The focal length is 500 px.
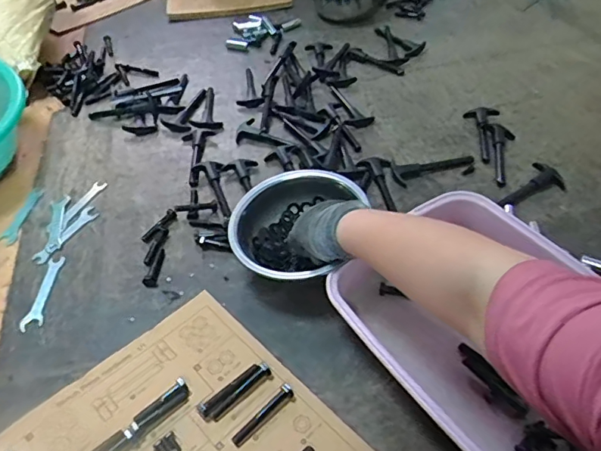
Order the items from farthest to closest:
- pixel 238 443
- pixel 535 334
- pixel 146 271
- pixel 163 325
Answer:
pixel 146 271
pixel 163 325
pixel 238 443
pixel 535 334

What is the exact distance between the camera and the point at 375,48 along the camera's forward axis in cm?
105.0

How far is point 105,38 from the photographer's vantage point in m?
1.141

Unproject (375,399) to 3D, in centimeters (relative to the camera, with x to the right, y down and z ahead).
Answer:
(7.9, 18.4, 52.8)

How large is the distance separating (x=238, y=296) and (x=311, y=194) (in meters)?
0.171

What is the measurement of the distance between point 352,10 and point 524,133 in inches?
20.60

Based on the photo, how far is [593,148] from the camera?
0.793m

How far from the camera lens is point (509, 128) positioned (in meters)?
0.842

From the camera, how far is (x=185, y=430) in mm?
505

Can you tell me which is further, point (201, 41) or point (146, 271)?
point (201, 41)

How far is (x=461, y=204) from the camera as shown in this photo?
621 mm

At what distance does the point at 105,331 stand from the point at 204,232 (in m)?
0.182

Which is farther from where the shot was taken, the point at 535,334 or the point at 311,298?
the point at 311,298

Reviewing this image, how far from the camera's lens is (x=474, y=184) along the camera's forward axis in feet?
2.451

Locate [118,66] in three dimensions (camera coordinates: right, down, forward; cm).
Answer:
(-37.9, -33.0, 104.1)

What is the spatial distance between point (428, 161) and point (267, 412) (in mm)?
477

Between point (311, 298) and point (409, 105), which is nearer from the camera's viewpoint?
point (311, 298)

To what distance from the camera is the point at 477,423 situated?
502 mm

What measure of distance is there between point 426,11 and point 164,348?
99.6 cm

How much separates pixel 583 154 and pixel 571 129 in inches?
2.91

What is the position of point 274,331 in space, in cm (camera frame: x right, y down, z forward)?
(-3.1, 12.4, 58.4)

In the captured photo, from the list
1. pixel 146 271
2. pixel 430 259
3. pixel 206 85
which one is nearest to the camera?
pixel 430 259

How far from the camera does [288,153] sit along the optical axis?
0.802m
